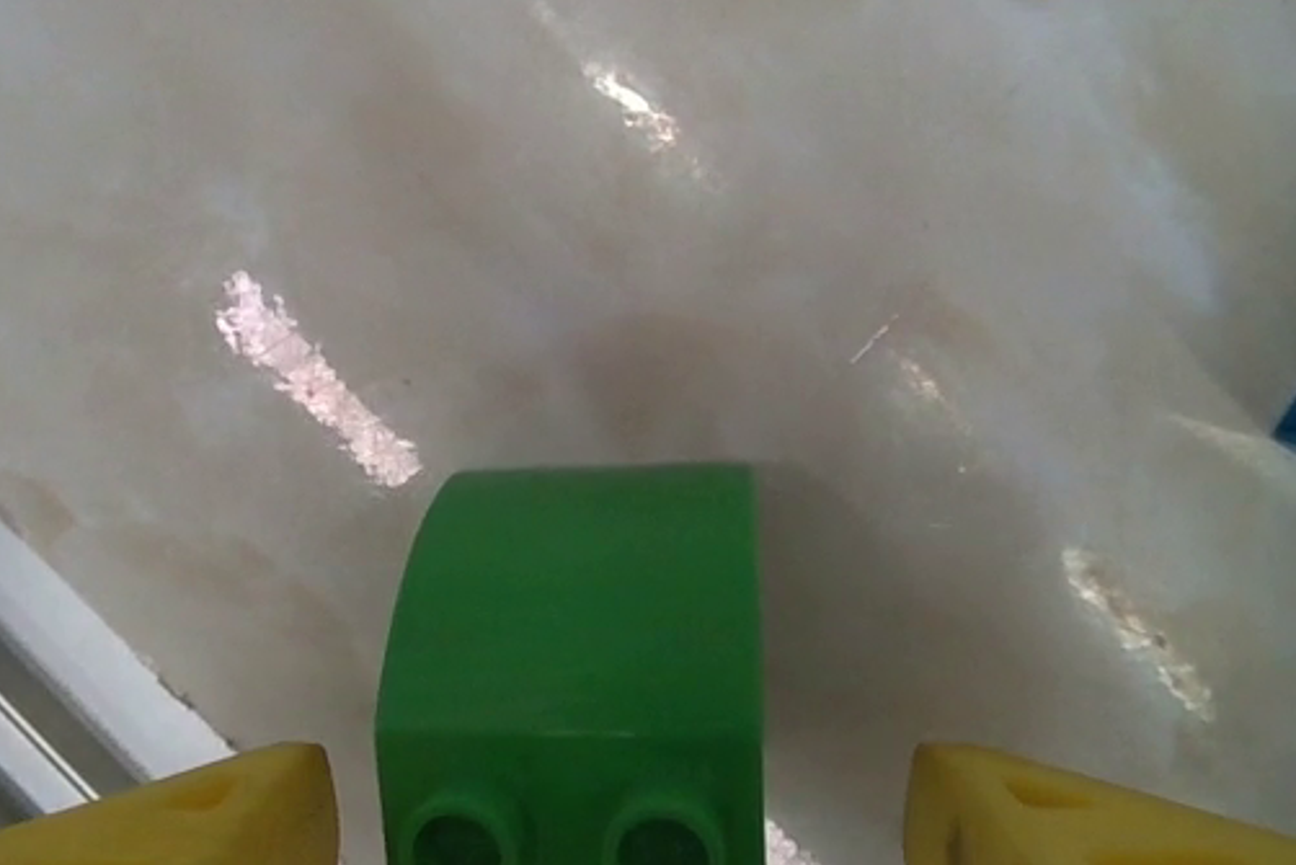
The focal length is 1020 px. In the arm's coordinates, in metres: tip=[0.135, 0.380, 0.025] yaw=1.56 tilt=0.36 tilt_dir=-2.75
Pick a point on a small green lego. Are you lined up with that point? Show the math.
Small green lego: at (571, 685)
Going straight down, the gripper lands at: (621, 794)
Error right in the image ~ -0.002 m
Error up in the image ~ 0.014 m
Image right, in the arm's axes = (cos(yaw), sin(yaw)) = (cos(1.56), sin(1.56)) = (0.011, 1.000)
Image up, in the arm's axes = (-sin(yaw), cos(yaw)) = (-1.000, 0.011)
Move = error right * image right + error up * image up = -0.002 * (0.011, 1.000) + 0.014 * (-1.000, 0.011) = (-0.014, -0.002) m
Goal = tip + move = (0.135, 0.380) + (-0.014, -0.002) = (0.121, 0.378) m
Length of the move = sqrt((-0.014)**2 + (-0.002)**2) = 0.014 m
Lined up (within 0.02 m)? 0.014 < 0.02, so yes
